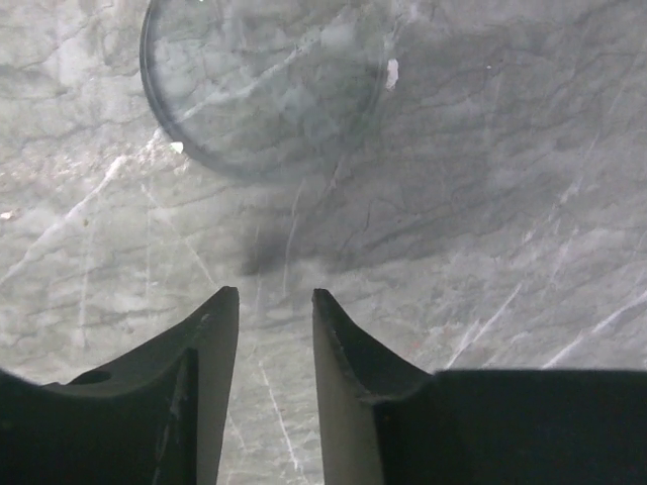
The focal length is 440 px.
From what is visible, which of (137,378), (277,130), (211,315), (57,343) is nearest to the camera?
(137,378)

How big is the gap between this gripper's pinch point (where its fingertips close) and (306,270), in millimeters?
18

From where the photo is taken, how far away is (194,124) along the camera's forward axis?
0.414ft

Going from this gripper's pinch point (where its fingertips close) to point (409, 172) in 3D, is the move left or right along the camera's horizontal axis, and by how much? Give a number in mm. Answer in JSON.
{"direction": "right", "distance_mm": 45}

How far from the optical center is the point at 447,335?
0.19 meters

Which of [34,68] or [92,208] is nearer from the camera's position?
[34,68]

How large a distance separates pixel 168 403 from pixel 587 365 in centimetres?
20.7

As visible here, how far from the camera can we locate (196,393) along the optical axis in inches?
3.19

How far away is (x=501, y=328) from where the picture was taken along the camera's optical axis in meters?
0.19

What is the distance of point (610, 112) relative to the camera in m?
0.14

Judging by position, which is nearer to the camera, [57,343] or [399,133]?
[399,133]

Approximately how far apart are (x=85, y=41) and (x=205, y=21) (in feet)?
0.11

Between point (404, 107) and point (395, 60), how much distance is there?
0.01m

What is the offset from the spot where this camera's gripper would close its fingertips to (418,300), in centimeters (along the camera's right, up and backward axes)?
(5.4, -0.5, -2.7)

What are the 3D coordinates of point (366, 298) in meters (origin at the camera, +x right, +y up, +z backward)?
(0.016, -0.022, -0.172)

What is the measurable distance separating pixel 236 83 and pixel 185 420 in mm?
89

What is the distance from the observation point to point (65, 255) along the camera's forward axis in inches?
5.75

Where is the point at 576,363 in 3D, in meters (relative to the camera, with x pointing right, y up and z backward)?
(0.114, -0.055, -0.207)

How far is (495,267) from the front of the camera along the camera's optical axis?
0.17 metres

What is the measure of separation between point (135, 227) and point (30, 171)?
3.5 cm

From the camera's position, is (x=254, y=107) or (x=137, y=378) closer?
(x=137, y=378)

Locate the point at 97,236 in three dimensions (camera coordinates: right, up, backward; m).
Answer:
(-0.077, 0.002, -0.143)

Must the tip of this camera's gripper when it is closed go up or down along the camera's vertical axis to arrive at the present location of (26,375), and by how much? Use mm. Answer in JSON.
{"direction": "down", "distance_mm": 39}

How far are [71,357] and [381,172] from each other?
0.14 metres

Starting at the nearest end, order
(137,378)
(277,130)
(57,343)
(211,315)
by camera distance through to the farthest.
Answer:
(137,378), (211,315), (277,130), (57,343)

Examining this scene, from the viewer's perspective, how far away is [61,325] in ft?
0.54

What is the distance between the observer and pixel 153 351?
0.09 meters
